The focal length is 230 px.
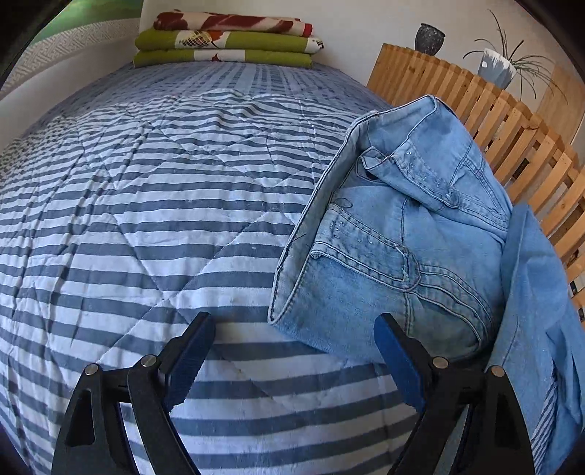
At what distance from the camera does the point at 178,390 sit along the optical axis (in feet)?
0.210

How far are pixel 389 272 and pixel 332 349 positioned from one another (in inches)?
2.82

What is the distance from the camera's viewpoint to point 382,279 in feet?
0.486

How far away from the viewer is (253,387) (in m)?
0.099

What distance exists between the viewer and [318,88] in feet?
1.720

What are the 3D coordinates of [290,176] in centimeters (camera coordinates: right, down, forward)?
(-0.2, -7.2, 20.1)

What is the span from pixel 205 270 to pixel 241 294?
0.088 feet

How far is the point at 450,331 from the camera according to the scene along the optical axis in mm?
130

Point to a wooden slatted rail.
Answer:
[494,121]

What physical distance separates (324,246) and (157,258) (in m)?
0.110

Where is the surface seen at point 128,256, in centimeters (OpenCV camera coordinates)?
(-10.9, 0.2, 12.1)

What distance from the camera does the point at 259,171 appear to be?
196 mm

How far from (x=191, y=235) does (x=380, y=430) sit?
173 millimetres

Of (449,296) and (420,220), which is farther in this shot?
(420,220)

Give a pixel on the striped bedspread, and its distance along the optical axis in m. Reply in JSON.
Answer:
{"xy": [146, 219], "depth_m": 0.141}

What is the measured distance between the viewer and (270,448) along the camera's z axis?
82 millimetres

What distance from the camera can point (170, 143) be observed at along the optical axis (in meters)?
0.200

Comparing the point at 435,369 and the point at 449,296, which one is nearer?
the point at 435,369

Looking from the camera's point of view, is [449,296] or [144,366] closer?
[144,366]
